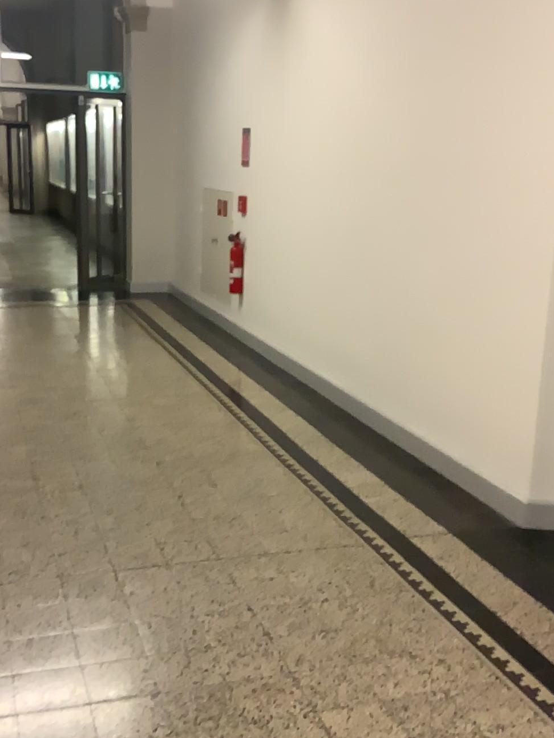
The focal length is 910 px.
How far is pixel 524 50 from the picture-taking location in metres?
3.81

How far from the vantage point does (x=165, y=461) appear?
4558 mm

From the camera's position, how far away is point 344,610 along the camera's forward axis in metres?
3.15

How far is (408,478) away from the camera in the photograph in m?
4.49

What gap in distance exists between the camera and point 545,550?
12.1 ft

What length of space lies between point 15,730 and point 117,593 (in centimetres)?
80

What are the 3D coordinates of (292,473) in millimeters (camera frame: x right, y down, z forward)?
(78, 509, 4457)

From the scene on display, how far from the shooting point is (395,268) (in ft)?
16.4

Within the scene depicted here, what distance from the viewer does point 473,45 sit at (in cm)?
416

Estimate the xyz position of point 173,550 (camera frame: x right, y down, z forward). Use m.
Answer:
(-0.40, 0.71, 3.55)

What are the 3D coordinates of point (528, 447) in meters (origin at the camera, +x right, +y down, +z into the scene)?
(1.06, 0.33, 3.91)

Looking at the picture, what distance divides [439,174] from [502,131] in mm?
577

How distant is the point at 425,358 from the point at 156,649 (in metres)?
2.39

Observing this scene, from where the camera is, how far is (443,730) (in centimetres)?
250

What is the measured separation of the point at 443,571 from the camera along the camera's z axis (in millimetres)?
3484

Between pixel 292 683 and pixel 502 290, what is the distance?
205 cm
